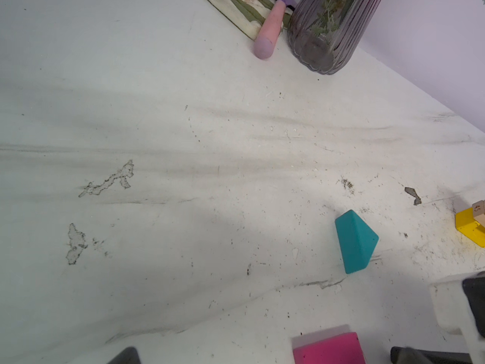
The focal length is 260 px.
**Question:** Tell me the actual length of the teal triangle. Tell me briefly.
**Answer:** 5.5cm, roughly.

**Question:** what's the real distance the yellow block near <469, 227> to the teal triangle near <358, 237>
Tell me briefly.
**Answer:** Close to 23.6cm.

